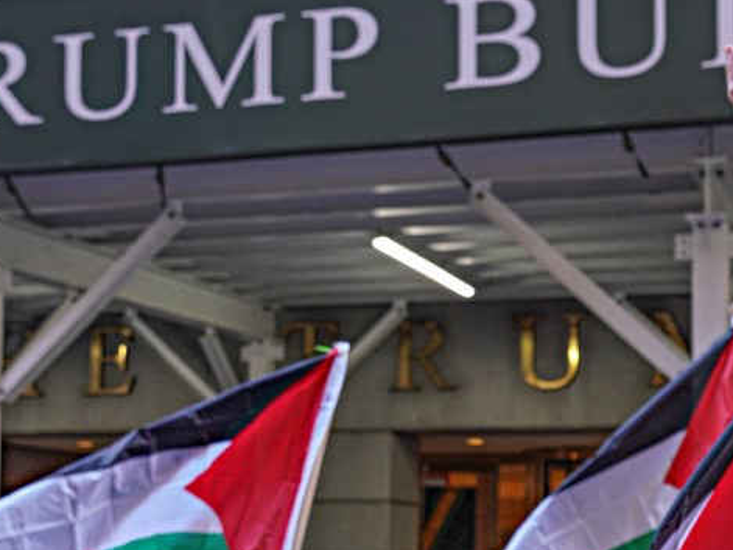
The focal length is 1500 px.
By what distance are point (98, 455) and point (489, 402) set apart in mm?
7587

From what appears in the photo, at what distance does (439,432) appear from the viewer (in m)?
14.3

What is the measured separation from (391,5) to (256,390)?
8.77ft

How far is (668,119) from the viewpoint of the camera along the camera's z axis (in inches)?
305

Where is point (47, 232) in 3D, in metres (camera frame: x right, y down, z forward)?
(-2.21, -0.28, 10.79)

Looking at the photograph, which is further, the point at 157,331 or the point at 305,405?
the point at 157,331

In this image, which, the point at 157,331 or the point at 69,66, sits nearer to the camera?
the point at 69,66

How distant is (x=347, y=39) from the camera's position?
8.51 meters

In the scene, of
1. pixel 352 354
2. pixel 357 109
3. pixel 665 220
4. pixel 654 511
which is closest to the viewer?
pixel 654 511

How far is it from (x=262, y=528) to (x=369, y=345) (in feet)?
26.0

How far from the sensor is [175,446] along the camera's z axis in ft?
22.0

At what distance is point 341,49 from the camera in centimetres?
852

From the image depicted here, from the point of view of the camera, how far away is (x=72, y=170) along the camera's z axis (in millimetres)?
9187

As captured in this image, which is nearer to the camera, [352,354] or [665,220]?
[665,220]

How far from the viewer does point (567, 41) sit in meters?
7.99

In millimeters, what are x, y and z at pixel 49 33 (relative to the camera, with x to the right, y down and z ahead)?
(-1854, -1407, 9217)

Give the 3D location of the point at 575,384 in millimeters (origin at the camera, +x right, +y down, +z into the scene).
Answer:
(1934, 1008, 13795)

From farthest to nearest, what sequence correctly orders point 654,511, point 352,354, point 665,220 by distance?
point 352,354, point 665,220, point 654,511

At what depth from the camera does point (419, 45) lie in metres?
8.35

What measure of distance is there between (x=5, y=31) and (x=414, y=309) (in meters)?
5.99

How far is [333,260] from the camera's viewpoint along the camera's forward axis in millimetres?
12555

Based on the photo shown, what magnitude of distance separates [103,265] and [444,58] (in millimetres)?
4152

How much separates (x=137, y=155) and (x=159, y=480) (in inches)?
111
